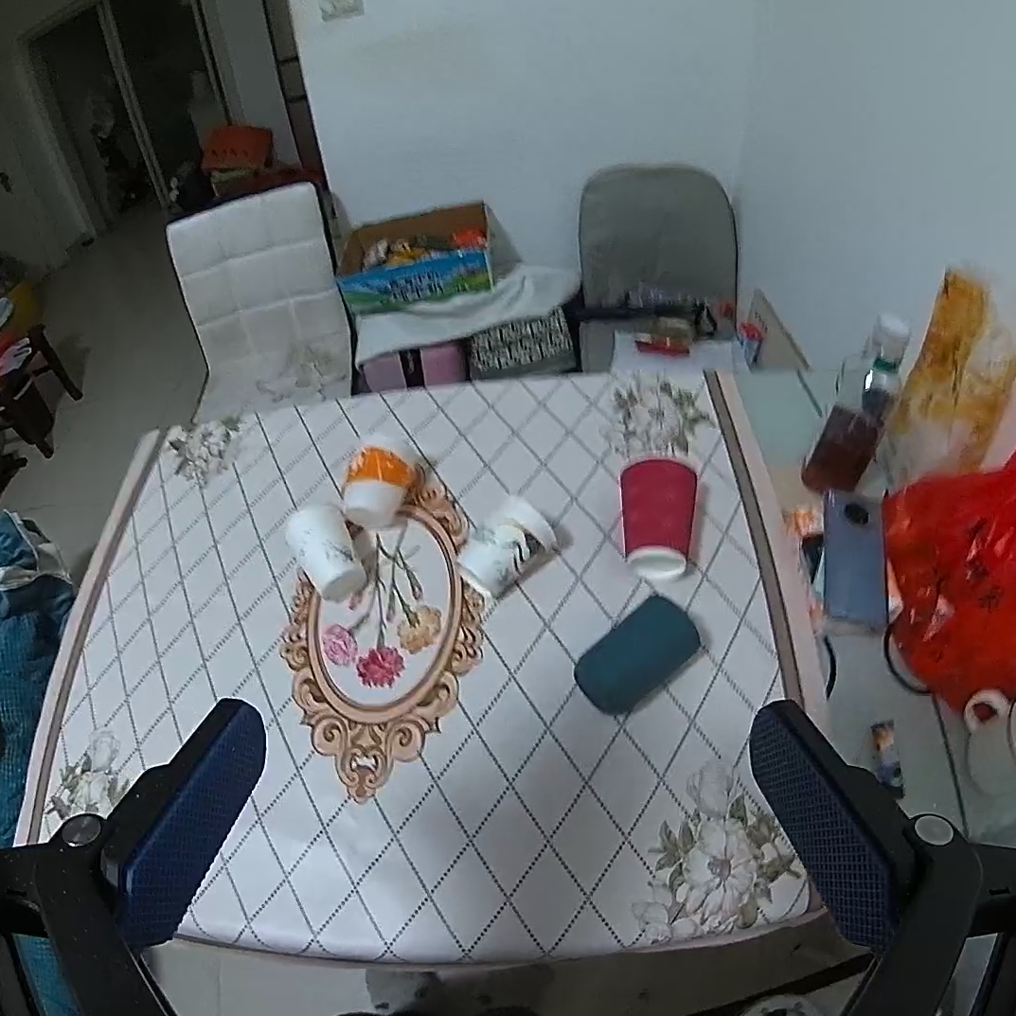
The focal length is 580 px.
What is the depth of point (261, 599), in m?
0.613
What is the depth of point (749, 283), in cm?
123.8
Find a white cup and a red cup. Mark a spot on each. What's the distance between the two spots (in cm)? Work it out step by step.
White cup: pixel (319, 536), depth ≈ 58.1 cm
Red cup: pixel (661, 489), depth ≈ 57.2 cm
Gap in the image plane ≈ 35.2 cm
Depth gap = 58.1 - 57.2 = 0.9 cm
Distance = √(gap in the image plane² + depth gap²) = √(35.2² + 0.9²) = 35.2 cm
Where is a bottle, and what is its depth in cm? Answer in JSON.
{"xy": [840, 459], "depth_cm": 59.0}
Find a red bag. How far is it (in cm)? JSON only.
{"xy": [976, 548], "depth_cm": 41.5}
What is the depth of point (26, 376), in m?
1.779
